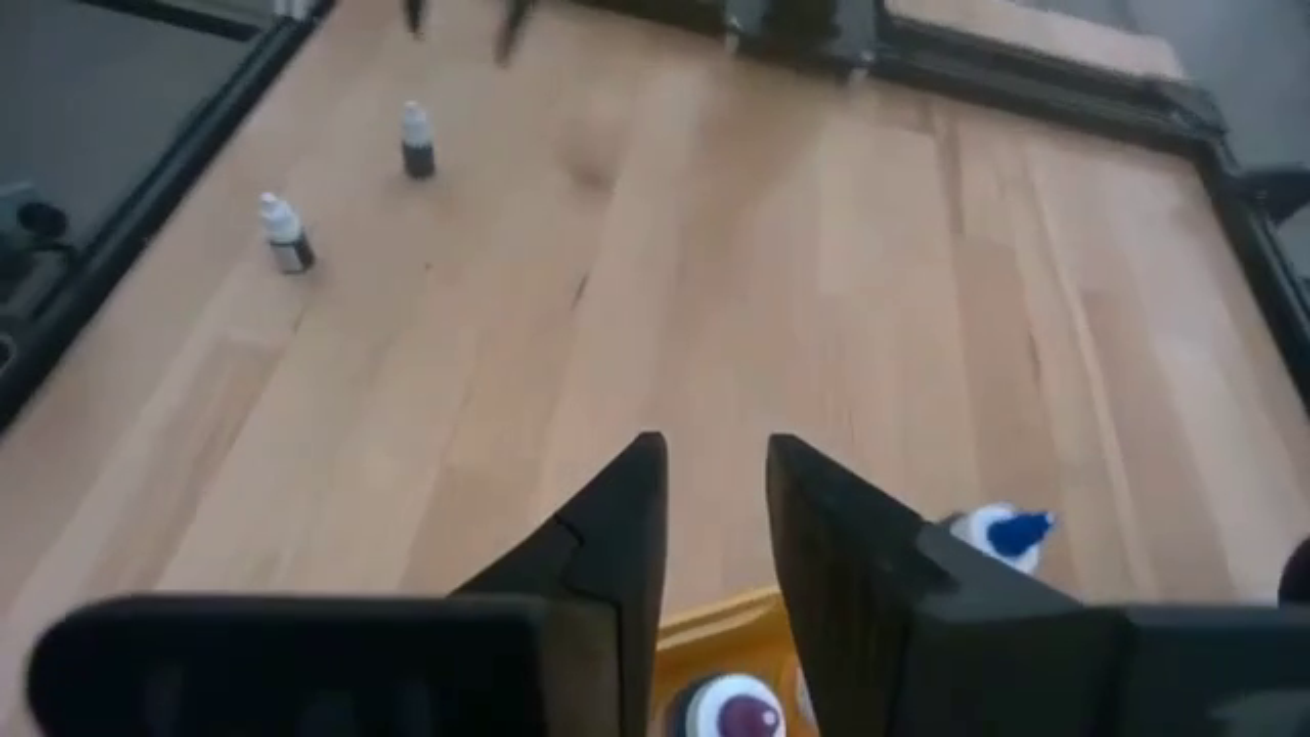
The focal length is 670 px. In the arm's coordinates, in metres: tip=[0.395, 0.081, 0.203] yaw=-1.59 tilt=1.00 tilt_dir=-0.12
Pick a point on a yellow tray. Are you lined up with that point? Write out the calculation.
Yellow tray: at (729, 637)
Going straight down, the gripper lands at: (599, 705)
Gap right in the picture ≈ 0.051 m
Gap up in the picture ≈ 0.022 m
Picture right, in the arm's axes = (cos(yaw), sin(yaw)) = (cos(-1.59), sin(-1.59)) = (-0.019, -1.000)
Picture up, in the arm's axes = (-sin(yaw), cos(yaw)) = (1.000, -0.019)
Move = gap right × picture right + gap up × picture up = 0.051 × (-0.019, -1.000) + 0.022 × (1.000, -0.019) = (0.021, -0.051) m
Target = tip + move = (0.395, 0.081) + (0.021, -0.051) = (0.416, 0.030) m
Distance to move = √(0.021² + (-0.051)²) = 0.055 m
Lined up (within 0.02 m)? 0.055 ≥ 0.02, so no
